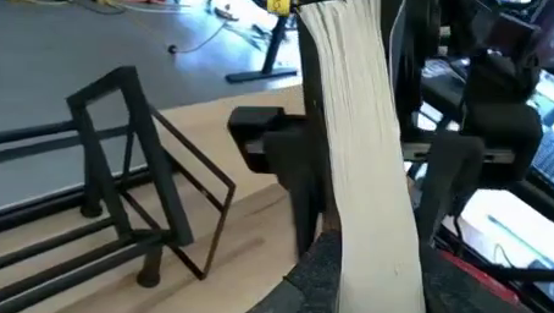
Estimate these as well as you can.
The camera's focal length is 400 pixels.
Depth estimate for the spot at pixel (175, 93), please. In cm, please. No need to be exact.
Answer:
278
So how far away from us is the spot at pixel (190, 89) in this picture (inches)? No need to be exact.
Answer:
114
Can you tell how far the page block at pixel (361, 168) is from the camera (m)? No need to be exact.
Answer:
0.09
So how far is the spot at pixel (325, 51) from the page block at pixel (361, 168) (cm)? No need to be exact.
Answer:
3
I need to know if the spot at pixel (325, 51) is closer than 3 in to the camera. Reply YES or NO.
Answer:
NO
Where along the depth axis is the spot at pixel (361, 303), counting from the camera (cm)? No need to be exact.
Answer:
8
